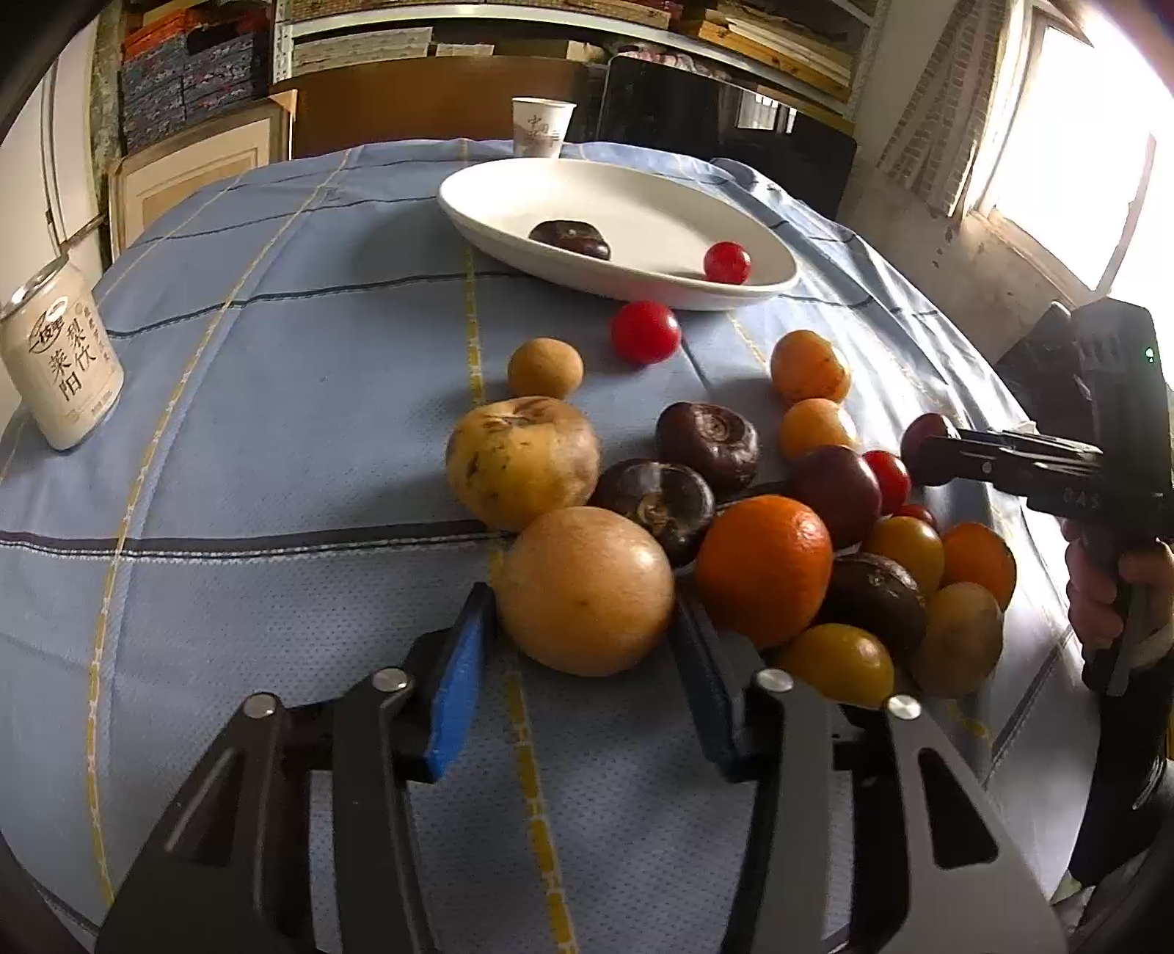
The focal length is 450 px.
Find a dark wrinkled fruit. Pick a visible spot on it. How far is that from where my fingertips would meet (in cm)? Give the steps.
Where the fingertips would meet: pixel (580, 601), depth ≈ 13.1 cm
Dark wrinkled fruit: pixel (711, 439), depth ≈ 16.1 cm
Forward = object depth − fingertip depth = 16.1 − 13.1 = 3.0 cm
Right of the fingertips ≈ 4.8 cm
Down from the fingertips ≈ -5.1 cm
Total distance = √(forward² + right² + down²) = √(3.0² + 4.8² + (-5.1)²) = 7.6 cm
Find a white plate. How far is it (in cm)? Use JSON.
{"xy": [658, 227], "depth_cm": 32.8}
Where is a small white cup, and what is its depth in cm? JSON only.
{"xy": [540, 120], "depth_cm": 37.9}
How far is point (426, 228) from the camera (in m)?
0.277
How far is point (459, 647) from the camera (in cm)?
8.7
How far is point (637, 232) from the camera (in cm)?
31.0
